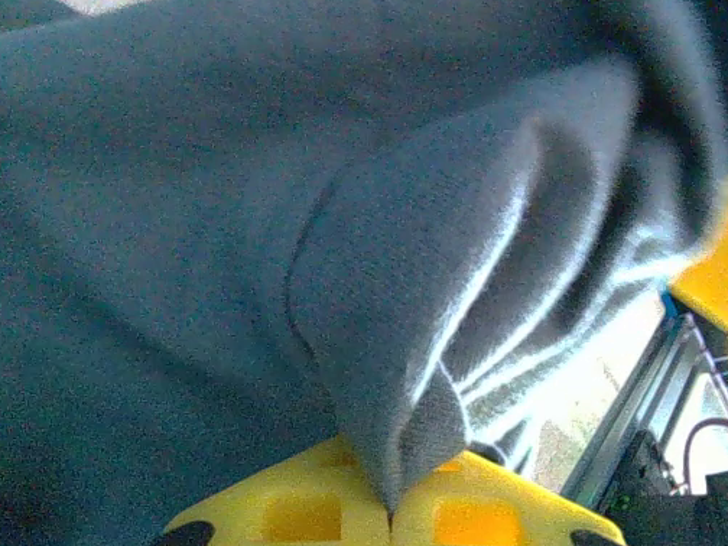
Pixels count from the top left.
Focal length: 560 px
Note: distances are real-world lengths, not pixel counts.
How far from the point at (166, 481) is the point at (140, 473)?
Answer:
0.010 metres
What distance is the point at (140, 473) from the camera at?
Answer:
0.151 metres
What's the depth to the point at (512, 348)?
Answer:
0.081 metres
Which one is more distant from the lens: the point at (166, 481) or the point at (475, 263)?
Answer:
The point at (166, 481)
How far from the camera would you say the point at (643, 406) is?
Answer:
0.500 metres
